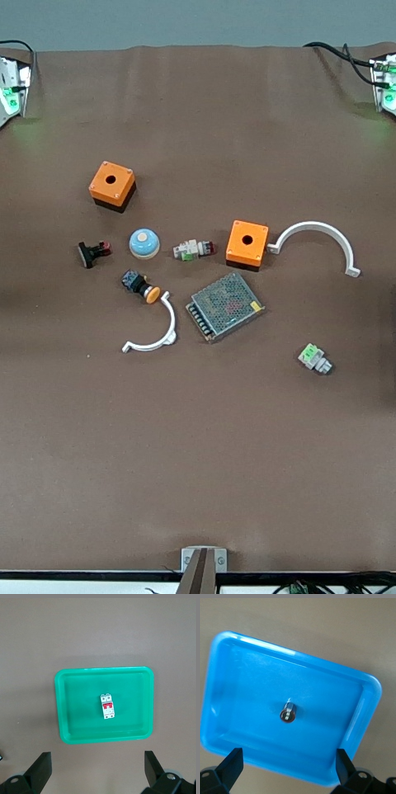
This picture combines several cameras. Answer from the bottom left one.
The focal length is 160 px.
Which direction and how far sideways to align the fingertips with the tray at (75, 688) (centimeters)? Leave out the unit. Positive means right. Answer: -10.1
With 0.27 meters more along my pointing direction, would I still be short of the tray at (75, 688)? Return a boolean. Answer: True
